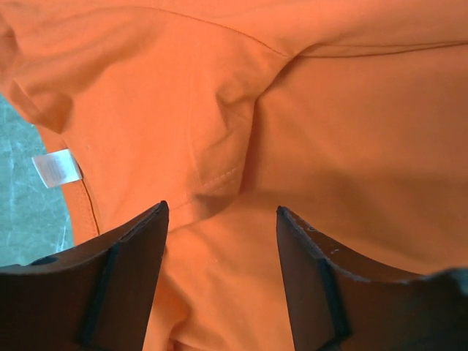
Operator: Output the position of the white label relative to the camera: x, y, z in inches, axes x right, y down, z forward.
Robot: (-5.3, -0.3, 8.6)
